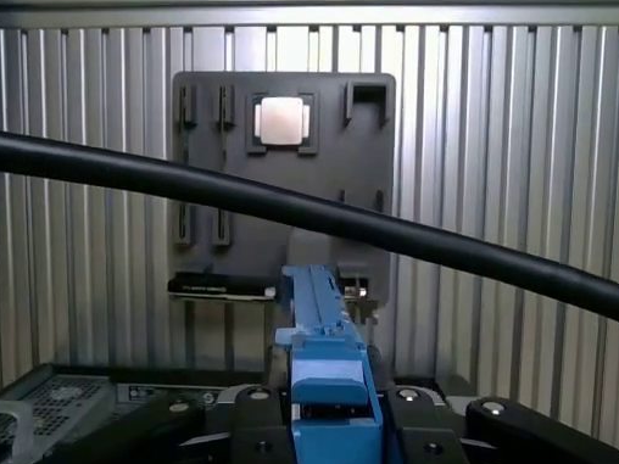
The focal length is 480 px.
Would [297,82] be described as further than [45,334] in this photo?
No

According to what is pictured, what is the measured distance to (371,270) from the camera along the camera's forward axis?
0.459 meters

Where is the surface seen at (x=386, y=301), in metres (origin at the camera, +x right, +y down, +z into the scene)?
(0.074, 0.066, 0.464)

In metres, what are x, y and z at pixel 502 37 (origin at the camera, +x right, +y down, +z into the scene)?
(0.178, -0.180, 0.447)

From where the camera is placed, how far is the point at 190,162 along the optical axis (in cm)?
44.3

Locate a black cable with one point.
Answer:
(141, 172)

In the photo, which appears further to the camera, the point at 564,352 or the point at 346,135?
the point at 564,352

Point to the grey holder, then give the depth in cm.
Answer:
(349, 158), 44.5 cm

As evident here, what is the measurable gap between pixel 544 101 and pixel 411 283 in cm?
20.8

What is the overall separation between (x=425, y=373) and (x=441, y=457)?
41.1cm

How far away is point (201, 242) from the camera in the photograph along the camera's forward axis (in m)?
0.447

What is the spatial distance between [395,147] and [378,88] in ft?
0.193

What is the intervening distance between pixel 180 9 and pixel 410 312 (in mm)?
362

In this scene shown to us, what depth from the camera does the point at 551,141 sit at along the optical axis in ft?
1.502

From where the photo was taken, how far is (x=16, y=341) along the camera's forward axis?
0.470 metres

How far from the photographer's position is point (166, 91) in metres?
0.448

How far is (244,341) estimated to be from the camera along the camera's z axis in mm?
470

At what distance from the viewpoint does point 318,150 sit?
44.4 cm
